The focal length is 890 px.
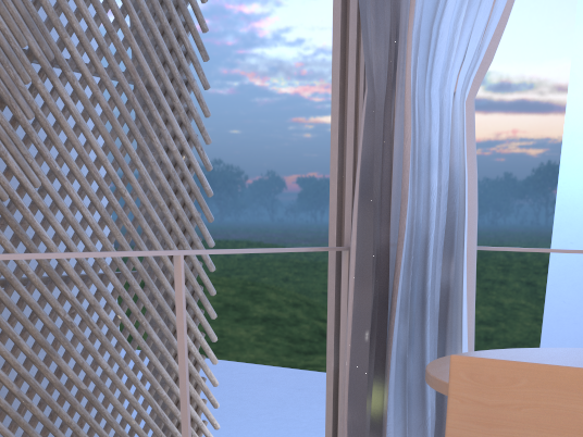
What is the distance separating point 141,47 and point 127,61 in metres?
0.21

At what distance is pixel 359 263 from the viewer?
6.67ft

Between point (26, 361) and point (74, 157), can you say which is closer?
point (26, 361)

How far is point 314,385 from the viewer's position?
38.1 ft

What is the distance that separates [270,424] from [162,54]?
17.7 ft

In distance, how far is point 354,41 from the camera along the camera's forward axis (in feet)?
7.18

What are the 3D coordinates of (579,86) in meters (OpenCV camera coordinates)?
(2.34, -0.99, 8.26)

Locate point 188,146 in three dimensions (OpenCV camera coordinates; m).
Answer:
(-0.46, -0.29, 4.57)

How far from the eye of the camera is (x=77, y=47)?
13.4ft

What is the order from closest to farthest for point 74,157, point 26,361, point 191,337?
point 26,361, point 191,337, point 74,157

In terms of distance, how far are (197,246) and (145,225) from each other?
0.42m

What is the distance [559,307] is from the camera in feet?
27.0

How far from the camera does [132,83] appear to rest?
14.7 ft

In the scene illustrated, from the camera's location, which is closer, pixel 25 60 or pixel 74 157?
pixel 25 60

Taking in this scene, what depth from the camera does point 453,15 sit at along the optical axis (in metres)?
2.09

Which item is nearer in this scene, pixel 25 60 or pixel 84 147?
pixel 25 60

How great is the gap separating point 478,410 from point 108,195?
3.25 meters

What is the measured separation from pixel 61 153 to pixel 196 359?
47.8 inches

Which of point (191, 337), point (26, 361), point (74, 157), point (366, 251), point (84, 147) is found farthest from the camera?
point (74, 157)

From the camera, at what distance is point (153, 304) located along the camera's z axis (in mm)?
4394

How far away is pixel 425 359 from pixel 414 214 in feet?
1.01

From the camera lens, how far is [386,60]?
6.86 ft

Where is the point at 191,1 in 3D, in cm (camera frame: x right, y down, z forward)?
(-43, -86, 465)
